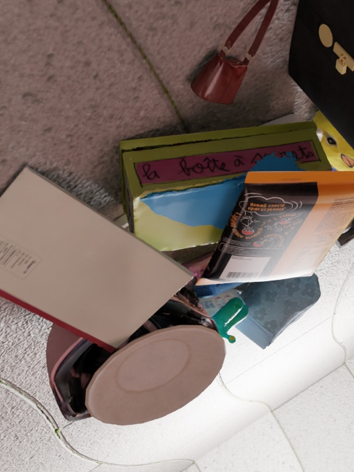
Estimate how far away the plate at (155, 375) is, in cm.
77.4
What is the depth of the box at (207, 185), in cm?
67.5
